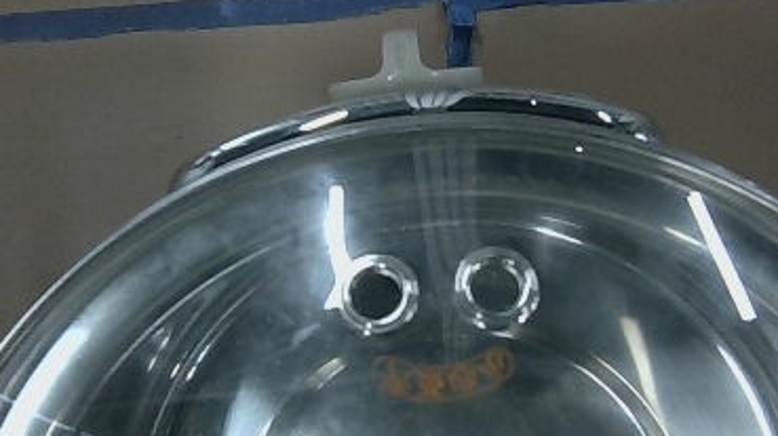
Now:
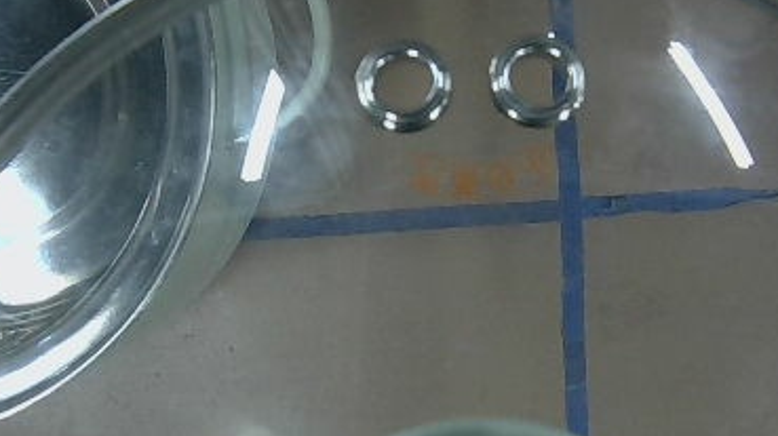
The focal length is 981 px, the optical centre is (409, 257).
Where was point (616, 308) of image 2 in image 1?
out of view
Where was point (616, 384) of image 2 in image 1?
out of view
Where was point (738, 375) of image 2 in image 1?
out of view
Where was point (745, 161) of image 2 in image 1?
out of view
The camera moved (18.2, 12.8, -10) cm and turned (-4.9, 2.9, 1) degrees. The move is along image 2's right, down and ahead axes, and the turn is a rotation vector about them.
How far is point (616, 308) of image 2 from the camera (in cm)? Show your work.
Match in image 1: out of view, so can't triangulate
Estimated depth ≈ 45.2 cm
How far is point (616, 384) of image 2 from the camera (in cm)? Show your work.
Match in image 1: out of view, so can't triangulate
Estimated depth ≈ 45.8 cm
